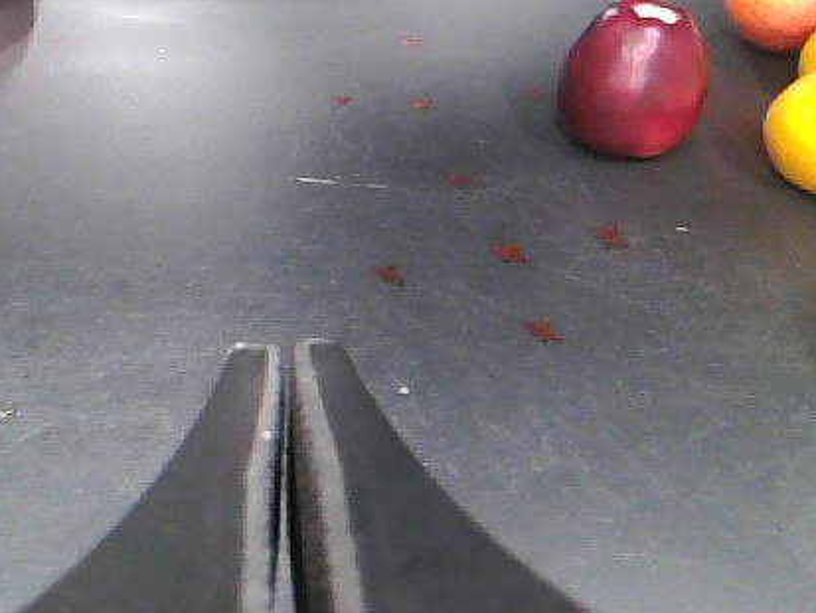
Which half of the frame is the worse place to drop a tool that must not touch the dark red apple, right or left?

right

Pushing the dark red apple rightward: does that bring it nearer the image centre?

no

